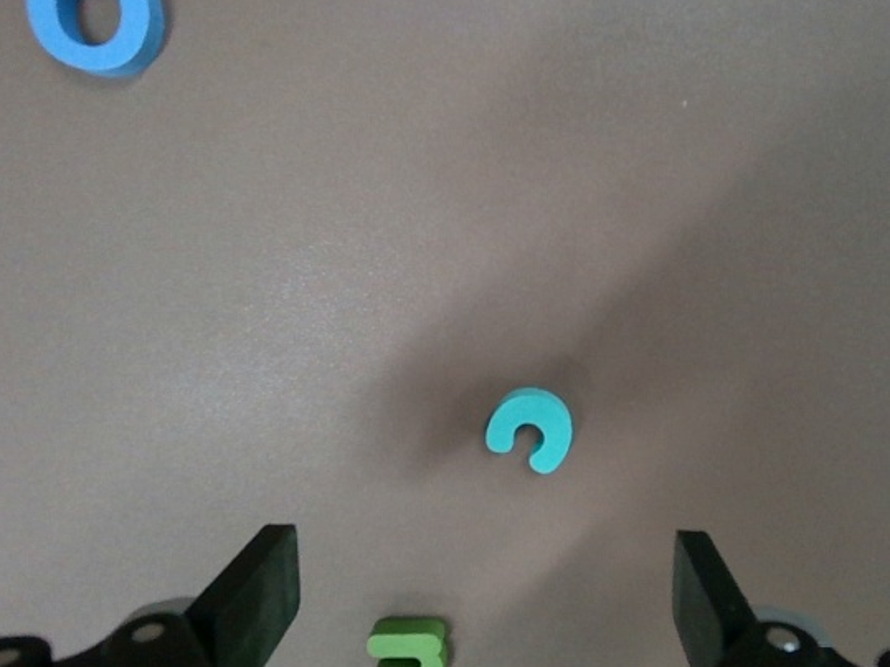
How far must I translate sideways so my jaws align with the teal curled letter at pixel <532, 403>?
-> right by 0.012 metres
Going 0.05 metres along the direction the fingers point: short of the teal curled letter at pixel <532, 403> still?
(A) No (B) Yes
-> A
For a straight-on approach to the green letter at pixel <408, 657>, what lateral and vertical repositioning does the gripper need first?
(A) left by 0.029 metres; up by 0.054 metres (B) left by 0.029 metres; down by 0.054 metres (C) right by 0.029 metres; up by 0.054 metres (D) right by 0.029 metres; down by 0.054 metres
-> B
